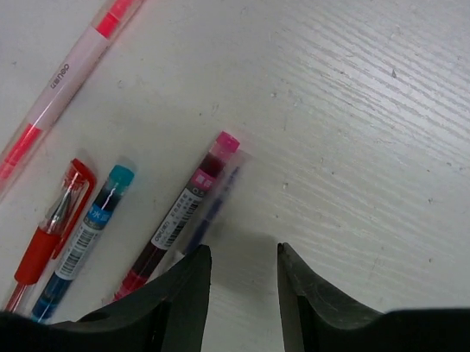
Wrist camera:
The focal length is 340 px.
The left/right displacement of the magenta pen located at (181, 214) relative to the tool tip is 3 centimetres left.
